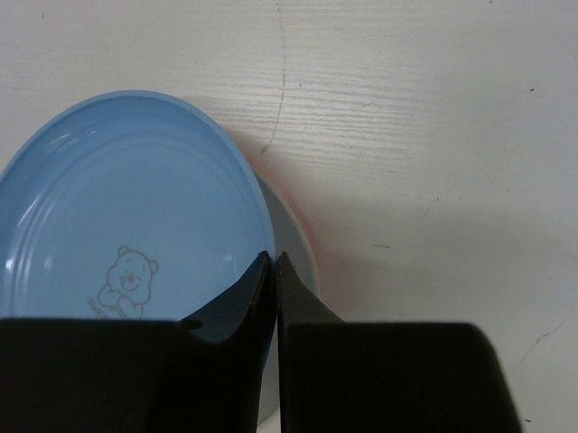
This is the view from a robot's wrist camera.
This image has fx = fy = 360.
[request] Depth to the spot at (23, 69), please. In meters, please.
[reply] Approx. 0.247 meters
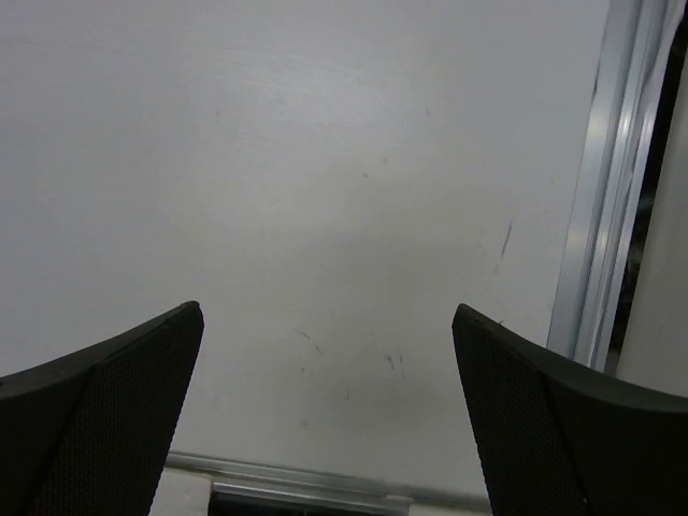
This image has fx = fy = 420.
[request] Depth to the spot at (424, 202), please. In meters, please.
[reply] Approx. 0.390 meters
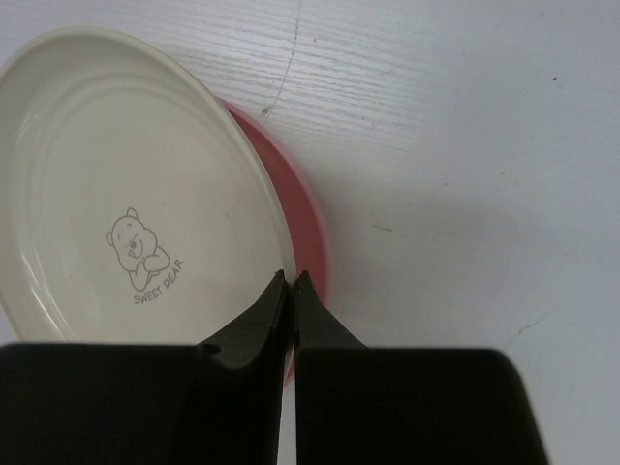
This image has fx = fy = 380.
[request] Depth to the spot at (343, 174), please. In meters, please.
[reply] Approx. 0.222 meters
